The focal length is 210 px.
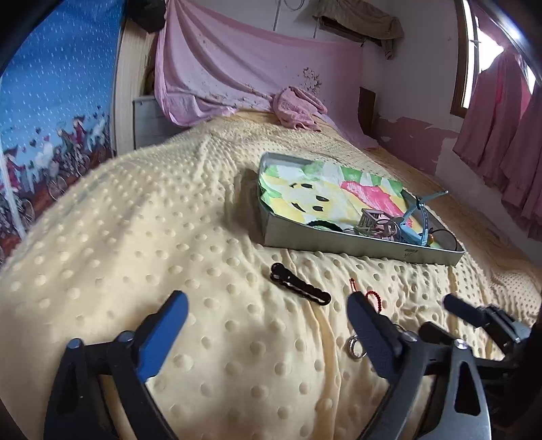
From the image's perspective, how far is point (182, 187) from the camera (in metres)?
0.247

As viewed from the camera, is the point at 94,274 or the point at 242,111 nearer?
the point at 94,274

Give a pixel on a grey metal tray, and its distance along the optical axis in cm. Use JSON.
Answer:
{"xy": [339, 242], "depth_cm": 20.4}

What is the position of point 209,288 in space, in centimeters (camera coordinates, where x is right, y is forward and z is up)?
(-4.3, 14.5, -3.9)

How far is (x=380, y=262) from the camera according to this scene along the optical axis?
215 mm

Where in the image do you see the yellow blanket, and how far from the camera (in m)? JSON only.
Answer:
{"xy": [136, 237], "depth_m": 0.147}

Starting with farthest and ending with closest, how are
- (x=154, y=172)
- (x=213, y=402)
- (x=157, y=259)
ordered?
(x=154, y=172) > (x=157, y=259) > (x=213, y=402)

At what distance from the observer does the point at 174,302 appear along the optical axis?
8.9 centimetres

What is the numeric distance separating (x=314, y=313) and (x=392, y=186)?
16.29 inches

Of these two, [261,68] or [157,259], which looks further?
[261,68]

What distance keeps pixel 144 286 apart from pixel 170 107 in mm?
1293

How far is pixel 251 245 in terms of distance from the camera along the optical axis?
7.92 inches

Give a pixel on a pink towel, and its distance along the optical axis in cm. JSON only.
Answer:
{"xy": [298, 108], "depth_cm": 107.1}

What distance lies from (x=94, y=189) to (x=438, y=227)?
56.3 cm

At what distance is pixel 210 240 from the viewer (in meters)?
0.190

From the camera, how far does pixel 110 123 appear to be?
2.408ft

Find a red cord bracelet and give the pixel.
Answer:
(373, 298)

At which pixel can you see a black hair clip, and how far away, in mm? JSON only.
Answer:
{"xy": [300, 288], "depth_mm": 163}

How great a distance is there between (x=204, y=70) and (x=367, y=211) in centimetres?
146.8

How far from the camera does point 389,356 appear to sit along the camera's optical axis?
0.061 metres

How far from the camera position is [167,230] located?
0.595ft

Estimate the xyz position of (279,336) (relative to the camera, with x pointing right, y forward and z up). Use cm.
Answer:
(0.8, 13.0, -6.8)
